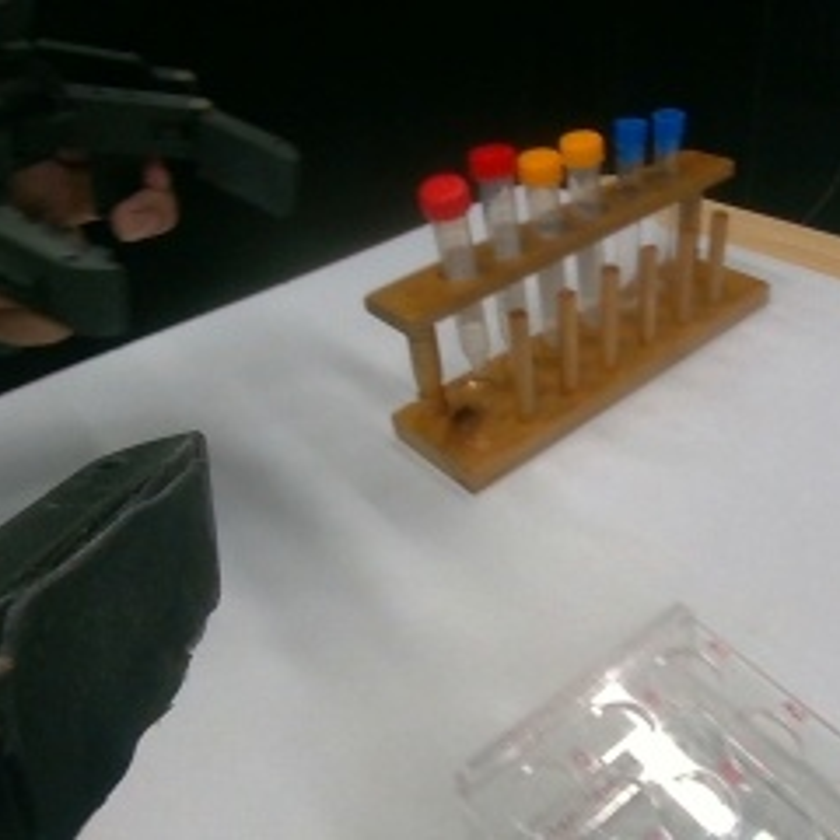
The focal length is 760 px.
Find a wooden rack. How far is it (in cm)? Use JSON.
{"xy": [477, 421], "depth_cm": 38.2}
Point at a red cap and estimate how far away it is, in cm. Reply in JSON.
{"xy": [442, 194], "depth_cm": 32.3}
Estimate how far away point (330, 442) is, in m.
0.41
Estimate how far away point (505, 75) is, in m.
1.49
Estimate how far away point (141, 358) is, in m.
0.50
